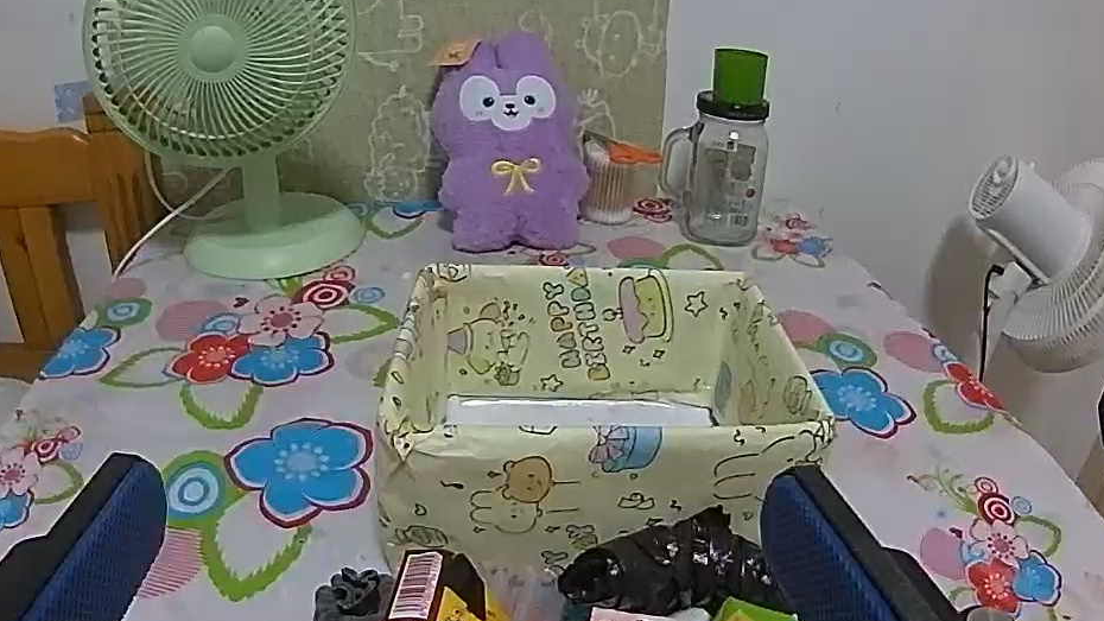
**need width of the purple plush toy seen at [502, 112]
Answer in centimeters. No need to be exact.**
Looks like 12 cm.

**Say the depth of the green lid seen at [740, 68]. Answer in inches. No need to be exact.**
Approximately 24 in.

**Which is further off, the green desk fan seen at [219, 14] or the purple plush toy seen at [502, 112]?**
The purple plush toy, it's more distant.

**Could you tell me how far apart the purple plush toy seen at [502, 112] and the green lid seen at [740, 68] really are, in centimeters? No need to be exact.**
Close to 22 cm.

